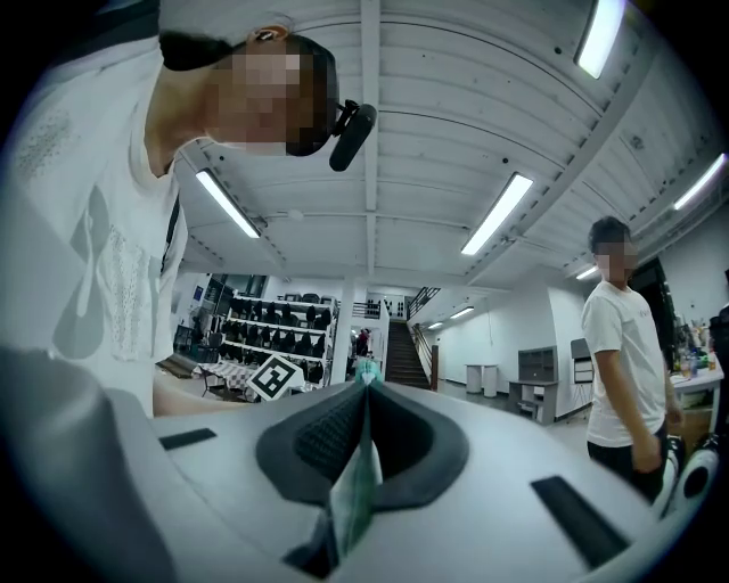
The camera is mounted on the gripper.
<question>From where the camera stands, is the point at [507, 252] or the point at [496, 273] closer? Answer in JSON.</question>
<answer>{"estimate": "point at [507, 252]"}</answer>
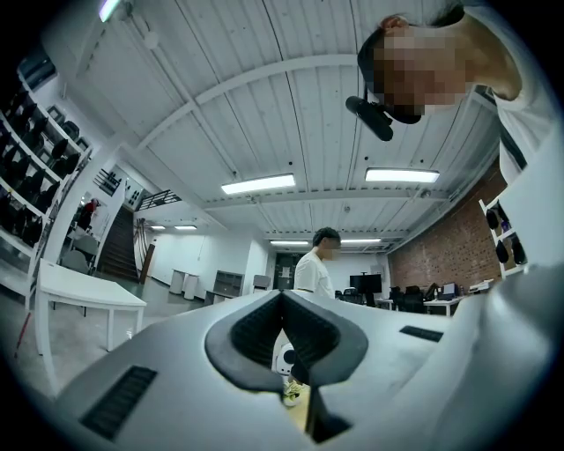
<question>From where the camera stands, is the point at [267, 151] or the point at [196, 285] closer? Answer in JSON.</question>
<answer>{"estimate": "point at [267, 151]"}</answer>
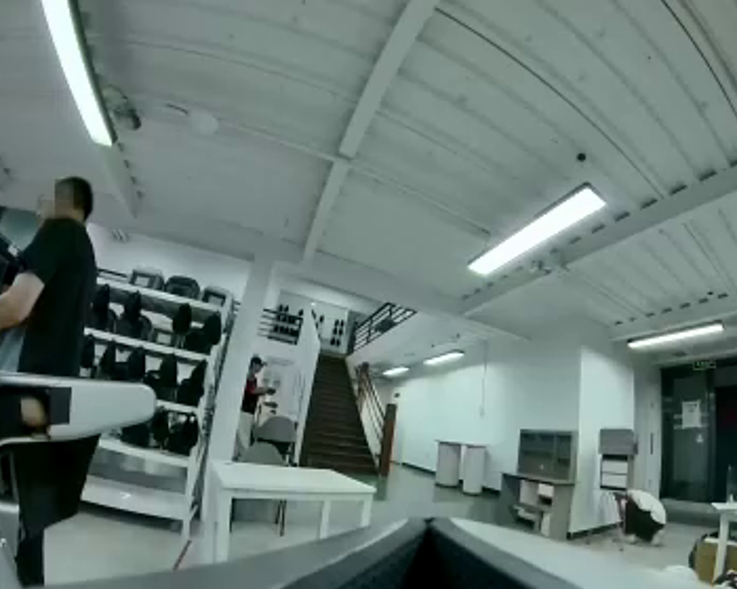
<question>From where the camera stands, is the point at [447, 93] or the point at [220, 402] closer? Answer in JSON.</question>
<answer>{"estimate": "point at [447, 93]"}</answer>
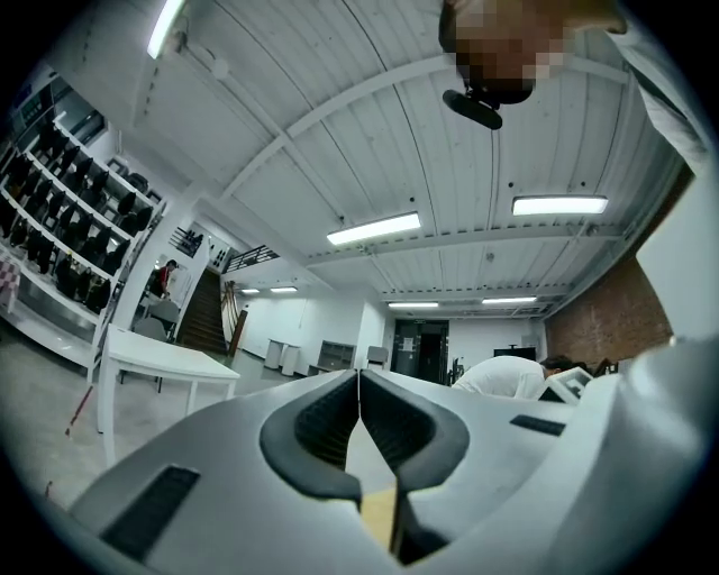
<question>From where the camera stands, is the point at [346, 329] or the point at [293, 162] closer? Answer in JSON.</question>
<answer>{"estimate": "point at [293, 162]"}</answer>
